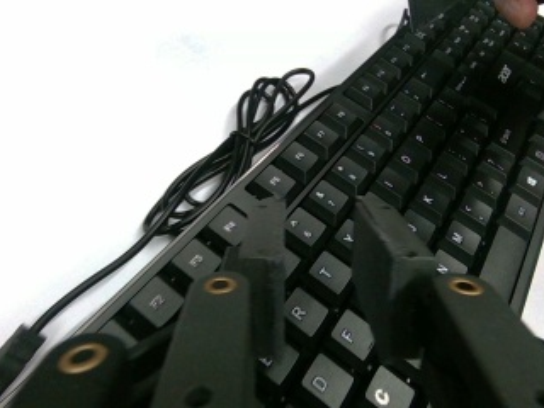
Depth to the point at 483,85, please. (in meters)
0.227

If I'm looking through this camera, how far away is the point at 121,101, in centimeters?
20.6

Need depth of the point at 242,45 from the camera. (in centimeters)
24.9

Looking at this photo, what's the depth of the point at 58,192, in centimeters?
16.9

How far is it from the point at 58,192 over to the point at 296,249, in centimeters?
11.1

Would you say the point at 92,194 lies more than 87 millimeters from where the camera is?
Yes

